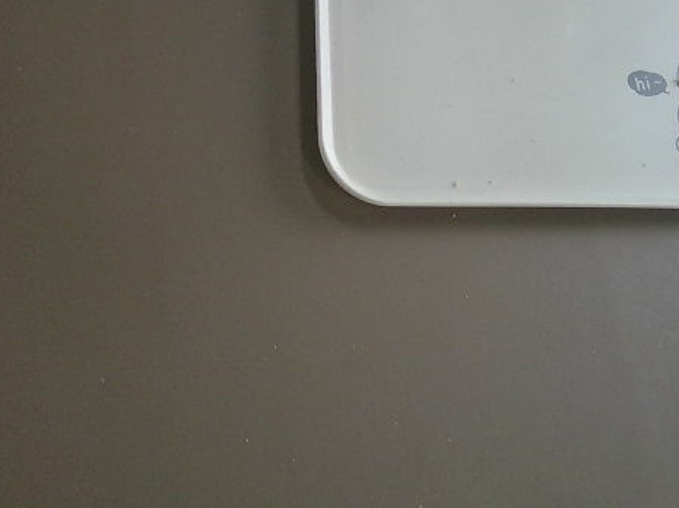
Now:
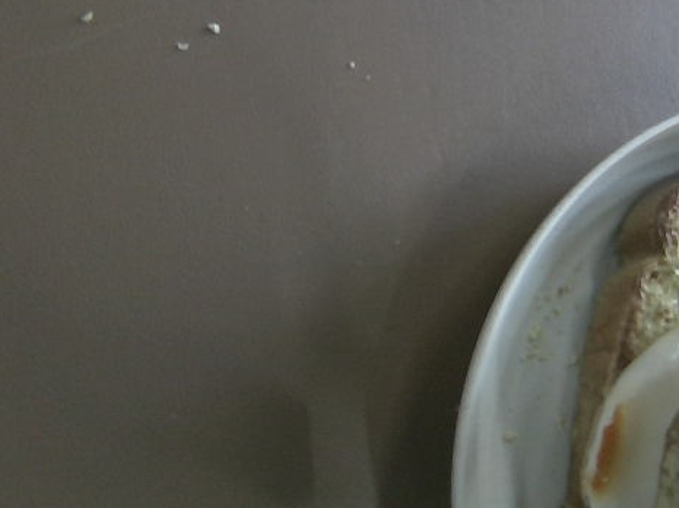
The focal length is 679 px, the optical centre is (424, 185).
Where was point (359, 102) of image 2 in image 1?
out of view
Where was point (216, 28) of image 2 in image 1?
out of view
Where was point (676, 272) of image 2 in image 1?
out of view
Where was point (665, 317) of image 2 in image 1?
out of view
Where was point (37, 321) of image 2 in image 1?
out of view
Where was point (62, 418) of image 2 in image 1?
out of view
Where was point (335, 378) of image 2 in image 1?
out of view
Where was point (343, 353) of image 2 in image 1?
out of view
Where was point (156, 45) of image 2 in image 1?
out of view
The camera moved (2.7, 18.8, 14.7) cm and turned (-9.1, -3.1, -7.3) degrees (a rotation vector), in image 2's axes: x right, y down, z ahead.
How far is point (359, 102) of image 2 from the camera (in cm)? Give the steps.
In image 1: out of view, so can't triangulate
Depth ≈ 17.8 cm
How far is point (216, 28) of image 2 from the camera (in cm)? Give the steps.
In image 1: out of view, so can't triangulate
Depth ≈ 16.8 cm
